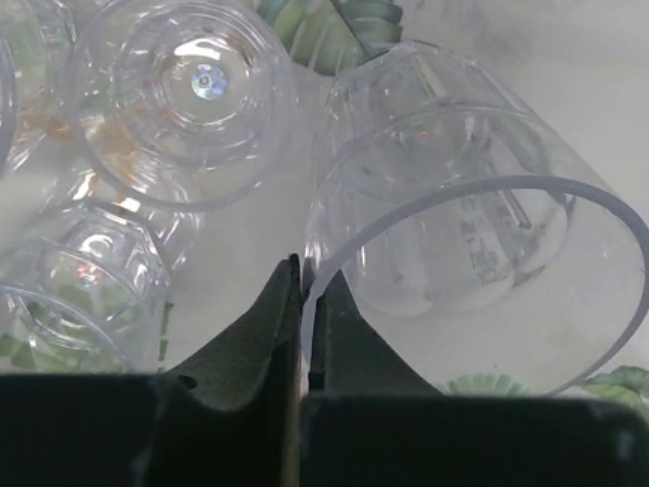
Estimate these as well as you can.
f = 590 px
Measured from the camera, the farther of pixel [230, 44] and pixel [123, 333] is pixel [123, 333].
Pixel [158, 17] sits 0.22 meters from the camera.
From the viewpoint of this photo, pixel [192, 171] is 0.24 meters away.
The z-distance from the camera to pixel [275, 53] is 0.23 meters.
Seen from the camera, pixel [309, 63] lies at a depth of 0.23 meters.
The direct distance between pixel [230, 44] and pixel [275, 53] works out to 0.02 meters.
